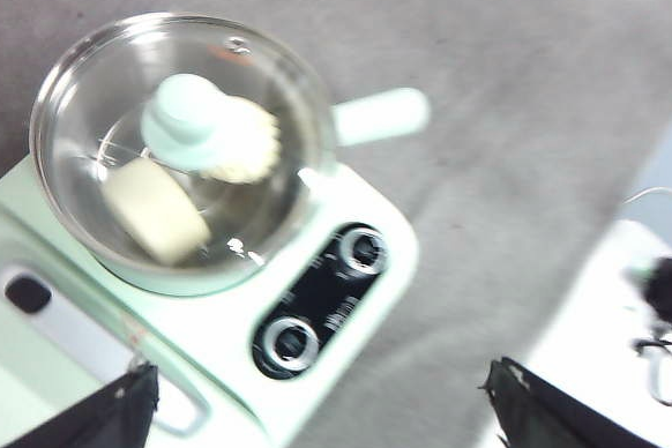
### What's the straight-line gap from fingertip to the brush?
[A] 9.3 centimetres
[B] 17.6 centimetres
[B] 17.6 centimetres

### Depth to the ribbed bun near (251, 146), please.
[A] 8.1 centimetres
[B] 31.8 centimetres
[C] 16.1 centimetres
[B] 31.8 centimetres

### how much do i slide the jaws over and up or down so they're lined up on the ribbed bun near (251, 146)
[A] 4.7 centimetres left, 1.9 centimetres up
[B] 4.7 centimetres right, 1.9 centimetres up
[A] 4.7 centimetres left, 1.9 centimetres up

### Does reaching the smooth bun near (157, 210) mean moving the hand left or right?
[A] left
[B] right
[A] left

### Please tell me the depth of the smooth bun near (157, 210) as seen from the camera.
[A] 19.1 centimetres
[B] 29.0 centimetres
[B] 29.0 centimetres

